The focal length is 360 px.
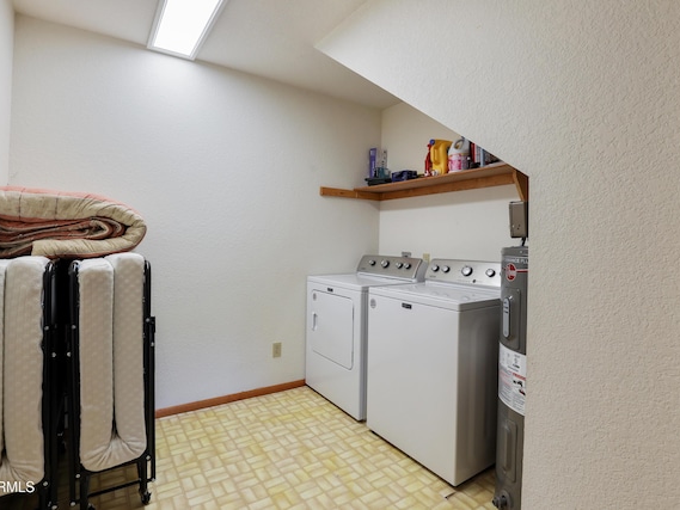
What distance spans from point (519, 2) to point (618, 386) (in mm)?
1184

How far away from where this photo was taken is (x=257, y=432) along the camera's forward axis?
2115mm

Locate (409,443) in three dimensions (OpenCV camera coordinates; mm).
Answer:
(358, 980, 1885)

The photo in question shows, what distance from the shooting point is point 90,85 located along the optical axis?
2022mm

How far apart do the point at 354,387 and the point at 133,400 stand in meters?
1.30

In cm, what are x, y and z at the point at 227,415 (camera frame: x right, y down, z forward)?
(-73, 104, 233)

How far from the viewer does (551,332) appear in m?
1.12

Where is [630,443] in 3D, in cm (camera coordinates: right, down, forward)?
(75, 49, 95)

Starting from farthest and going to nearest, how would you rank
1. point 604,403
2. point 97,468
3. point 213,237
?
point 213,237
point 97,468
point 604,403

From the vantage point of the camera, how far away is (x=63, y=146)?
196 cm

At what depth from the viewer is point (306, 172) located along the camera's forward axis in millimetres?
2788

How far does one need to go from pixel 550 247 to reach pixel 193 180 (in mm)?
2060

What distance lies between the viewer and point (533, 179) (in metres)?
1.15

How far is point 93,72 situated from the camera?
2030 millimetres

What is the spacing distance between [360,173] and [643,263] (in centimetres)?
236

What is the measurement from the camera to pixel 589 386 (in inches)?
40.7

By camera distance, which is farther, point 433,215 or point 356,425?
point 433,215

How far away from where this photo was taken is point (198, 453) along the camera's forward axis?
1.89 meters

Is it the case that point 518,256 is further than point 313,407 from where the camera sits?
No

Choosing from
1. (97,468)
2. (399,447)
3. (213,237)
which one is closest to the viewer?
(97,468)

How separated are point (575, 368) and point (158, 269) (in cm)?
217

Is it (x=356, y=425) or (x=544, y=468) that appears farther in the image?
(x=356, y=425)

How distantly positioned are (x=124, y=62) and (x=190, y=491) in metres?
2.33
